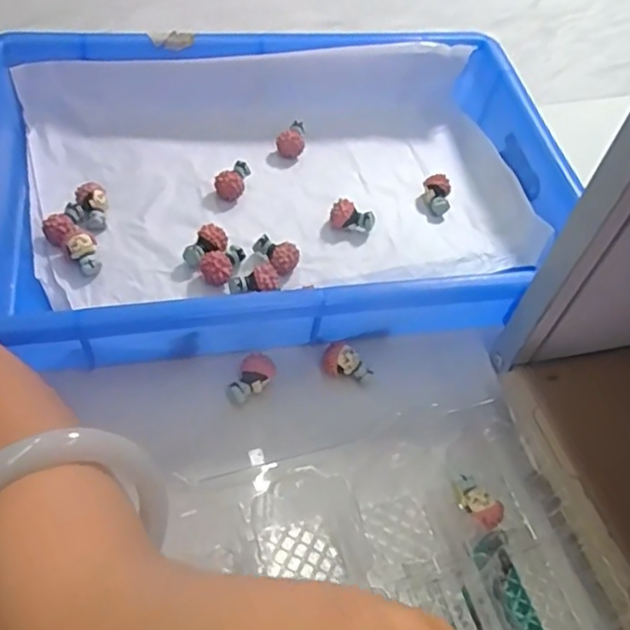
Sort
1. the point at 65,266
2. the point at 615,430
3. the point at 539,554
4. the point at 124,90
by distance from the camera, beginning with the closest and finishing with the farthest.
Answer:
the point at 539,554 < the point at 615,430 < the point at 65,266 < the point at 124,90

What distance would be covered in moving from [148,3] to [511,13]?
35.4 centimetres

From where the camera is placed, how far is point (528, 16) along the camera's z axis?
2.119 ft

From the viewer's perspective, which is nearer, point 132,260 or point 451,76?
point 132,260

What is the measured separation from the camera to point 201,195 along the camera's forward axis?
445 millimetres

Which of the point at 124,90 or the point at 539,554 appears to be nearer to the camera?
the point at 539,554

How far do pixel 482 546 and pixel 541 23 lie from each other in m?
0.53

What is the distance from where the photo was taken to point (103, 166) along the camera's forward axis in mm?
446

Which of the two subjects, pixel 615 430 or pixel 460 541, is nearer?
pixel 460 541

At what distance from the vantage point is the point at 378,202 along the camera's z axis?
1.505 feet

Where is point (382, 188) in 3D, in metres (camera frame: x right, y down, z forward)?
(0.049, -0.091, 0.468)

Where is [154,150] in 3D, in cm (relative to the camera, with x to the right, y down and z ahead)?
(-11.4, -11.7, 46.1)

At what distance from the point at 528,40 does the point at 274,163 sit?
1.037 feet

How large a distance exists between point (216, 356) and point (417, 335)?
0.12 meters

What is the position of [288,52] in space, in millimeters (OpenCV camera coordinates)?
(-19, -187, 464)

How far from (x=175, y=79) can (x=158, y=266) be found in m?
0.14

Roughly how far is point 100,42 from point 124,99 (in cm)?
3.9

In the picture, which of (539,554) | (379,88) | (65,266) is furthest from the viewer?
(379,88)

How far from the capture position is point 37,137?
0.45 m

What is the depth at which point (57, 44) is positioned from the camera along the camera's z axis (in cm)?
43.4

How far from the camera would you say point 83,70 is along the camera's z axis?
0.44m

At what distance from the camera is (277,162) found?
18.68 inches

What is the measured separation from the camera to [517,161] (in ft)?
1.53
